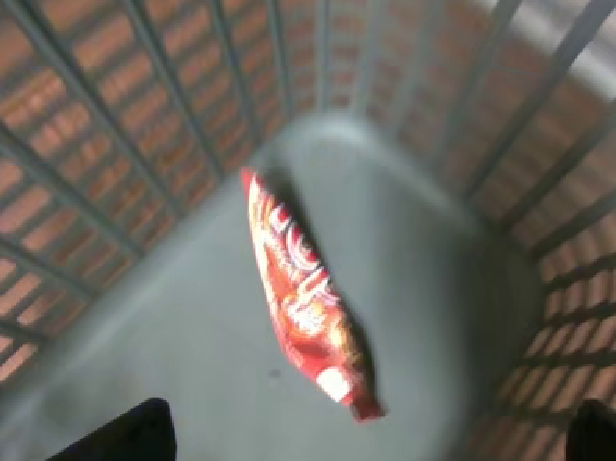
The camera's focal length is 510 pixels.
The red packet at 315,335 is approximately 4 cm in width.
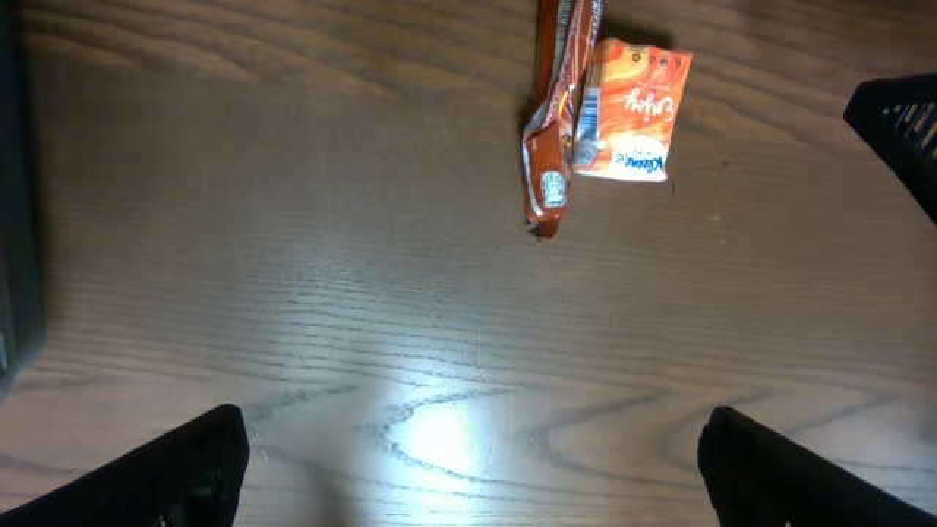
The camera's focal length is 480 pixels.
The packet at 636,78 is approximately 5 cm in width.
